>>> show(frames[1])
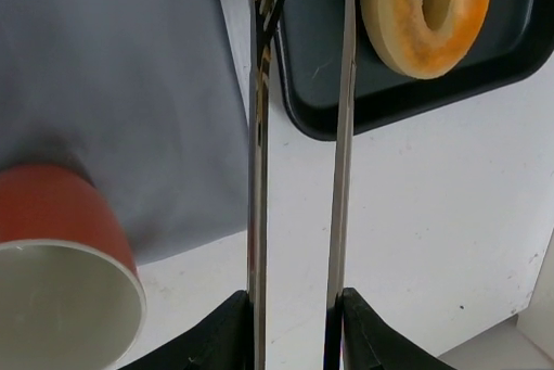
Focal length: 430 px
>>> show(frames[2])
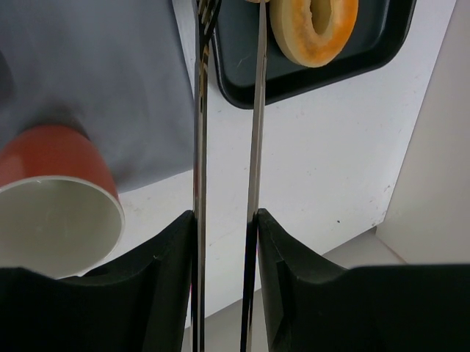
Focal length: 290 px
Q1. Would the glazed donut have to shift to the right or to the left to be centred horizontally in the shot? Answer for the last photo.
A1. Left

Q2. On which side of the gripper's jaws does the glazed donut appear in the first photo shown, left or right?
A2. Right

